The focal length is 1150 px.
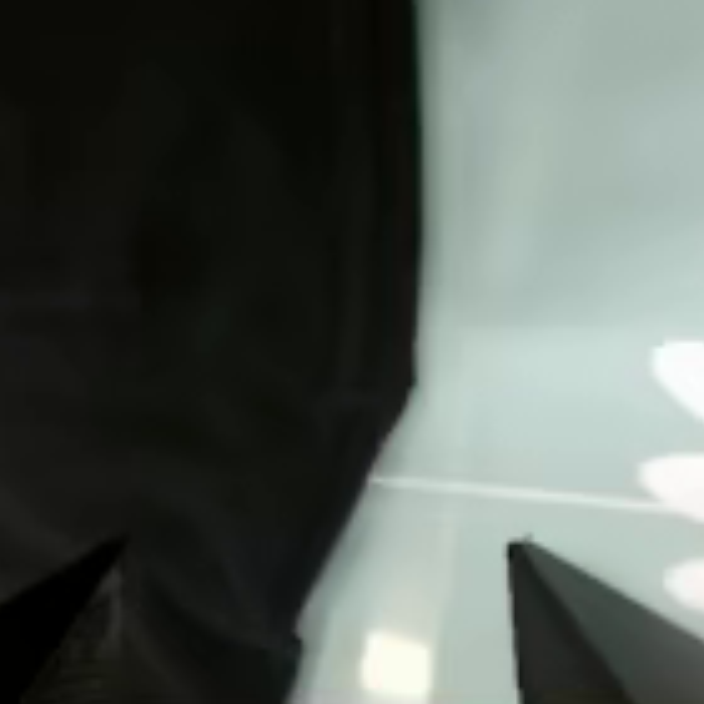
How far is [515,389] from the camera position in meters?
0.204

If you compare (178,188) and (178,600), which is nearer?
(178,188)

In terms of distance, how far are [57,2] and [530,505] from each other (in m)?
0.125

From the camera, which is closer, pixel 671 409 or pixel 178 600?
pixel 671 409

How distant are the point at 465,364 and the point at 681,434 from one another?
38 mm

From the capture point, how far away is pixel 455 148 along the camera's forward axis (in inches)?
7.13

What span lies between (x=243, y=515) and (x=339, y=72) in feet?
0.373

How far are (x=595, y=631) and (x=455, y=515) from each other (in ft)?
0.240

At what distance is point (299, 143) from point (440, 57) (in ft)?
0.102

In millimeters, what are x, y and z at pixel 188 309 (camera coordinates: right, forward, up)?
(-32, 228, 8)

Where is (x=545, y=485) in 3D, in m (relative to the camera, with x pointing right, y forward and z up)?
(0.036, 0.215, -0.025)

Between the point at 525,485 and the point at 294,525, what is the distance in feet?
0.196

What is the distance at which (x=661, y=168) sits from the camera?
0.167 metres

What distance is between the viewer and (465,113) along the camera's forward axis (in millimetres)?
177

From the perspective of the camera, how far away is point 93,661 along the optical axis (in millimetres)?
173

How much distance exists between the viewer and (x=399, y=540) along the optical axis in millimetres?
241

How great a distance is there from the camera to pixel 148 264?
0.225 meters

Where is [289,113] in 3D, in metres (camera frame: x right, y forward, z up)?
(-0.010, 0.191, 0.040)

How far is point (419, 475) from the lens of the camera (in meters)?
0.227

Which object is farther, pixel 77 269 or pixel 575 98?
pixel 77 269

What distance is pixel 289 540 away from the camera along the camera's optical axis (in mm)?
257
